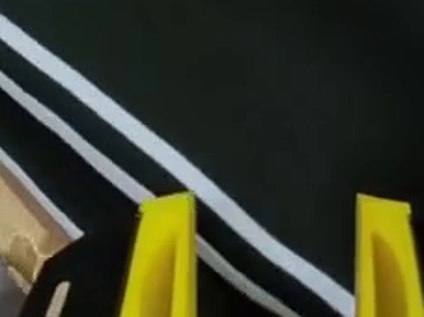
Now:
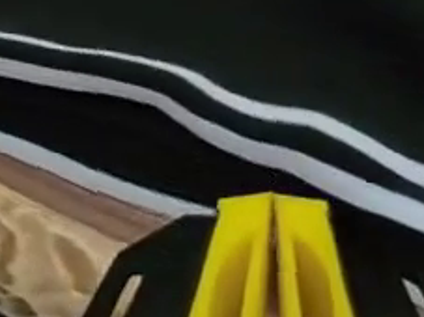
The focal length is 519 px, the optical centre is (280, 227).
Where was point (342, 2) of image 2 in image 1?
out of view
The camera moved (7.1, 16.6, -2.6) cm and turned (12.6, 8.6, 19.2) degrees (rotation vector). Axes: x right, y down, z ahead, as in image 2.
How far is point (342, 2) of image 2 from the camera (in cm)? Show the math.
Match in image 1: out of view, so can't triangulate
Estimated depth ~ 25.0 cm
